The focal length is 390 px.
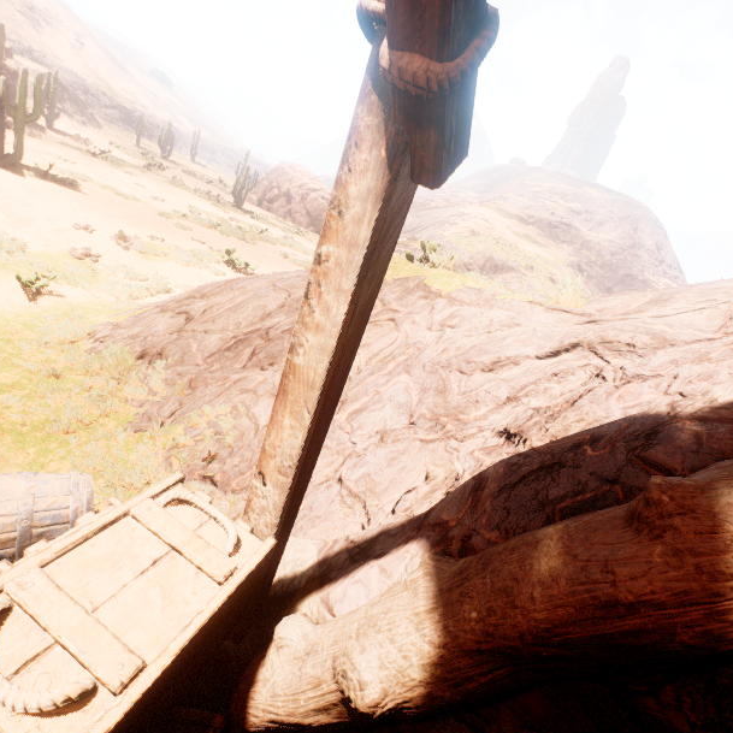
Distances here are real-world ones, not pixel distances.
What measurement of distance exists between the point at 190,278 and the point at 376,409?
8.20 m

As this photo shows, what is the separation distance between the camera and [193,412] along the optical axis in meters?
3.86

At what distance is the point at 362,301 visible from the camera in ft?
4.94

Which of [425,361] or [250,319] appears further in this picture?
[250,319]

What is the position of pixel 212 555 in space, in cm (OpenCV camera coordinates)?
(-68, 83, 169)

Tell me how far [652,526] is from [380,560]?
1.39 m

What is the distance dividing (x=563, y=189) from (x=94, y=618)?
84056 mm

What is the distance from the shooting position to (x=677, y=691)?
1142mm

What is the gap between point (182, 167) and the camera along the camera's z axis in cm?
4136

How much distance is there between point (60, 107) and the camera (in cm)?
3205

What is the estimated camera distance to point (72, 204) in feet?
38.1

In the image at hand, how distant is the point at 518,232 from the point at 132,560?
5627 cm

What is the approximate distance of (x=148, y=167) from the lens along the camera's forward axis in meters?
28.1

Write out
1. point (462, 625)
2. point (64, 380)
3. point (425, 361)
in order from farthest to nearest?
point (64, 380) → point (425, 361) → point (462, 625)

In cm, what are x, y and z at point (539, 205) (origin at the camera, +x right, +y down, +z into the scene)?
(2680, -2500, 6019)

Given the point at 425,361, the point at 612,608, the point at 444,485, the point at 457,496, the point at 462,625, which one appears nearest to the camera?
the point at 612,608

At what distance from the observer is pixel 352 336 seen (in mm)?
1581

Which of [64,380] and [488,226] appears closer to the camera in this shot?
[64,380]

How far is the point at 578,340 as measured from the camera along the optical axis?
139 inches

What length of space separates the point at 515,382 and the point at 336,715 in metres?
2.70

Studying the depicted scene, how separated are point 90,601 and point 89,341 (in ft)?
16.7

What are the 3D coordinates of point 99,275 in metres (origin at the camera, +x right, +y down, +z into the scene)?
(-5.47, -1.87, 7.77)

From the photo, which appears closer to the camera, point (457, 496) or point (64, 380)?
point (457, 496)
